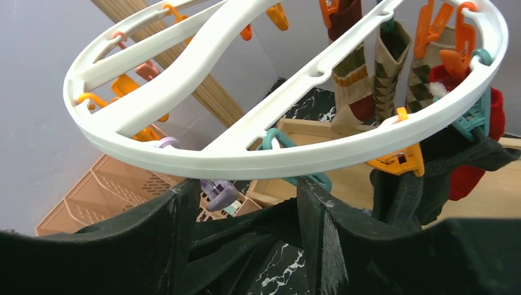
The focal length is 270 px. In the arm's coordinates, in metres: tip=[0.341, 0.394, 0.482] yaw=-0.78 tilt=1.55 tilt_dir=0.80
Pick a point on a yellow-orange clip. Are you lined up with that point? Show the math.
Yellow-orange clip: pixel (399, 161)
Where the gripper would land if lowered vertically: (246, 181)
Gap right in the image ≈ 0.083 m
Gap up in the image ≈ 0.016 m
Image right, in the arm's axes = (cos(yaw), sin(yaw)) = (cos(-0.78), sin(-0.78)) = (0.711, -0.703)
Image up, in the arm's axes = (-sin(yaw), cos(yaw)) = (0.703, 0.711)
Move = gap right × image right + gap up × image up = 0.083 × (0.711, -0.703) + 0.016 × (0.703, 0.711) = (0.070, -0.047) m
Goal = tip + move = (0.341, 0.394) + (0.070, -0.047) = (0.411, 0.347) m
Length of the move = √(0.070² + (-0.047)²) = 0.084 m
Lined up (within 0.02 m)? 0.084 ≥ 0.02, so no
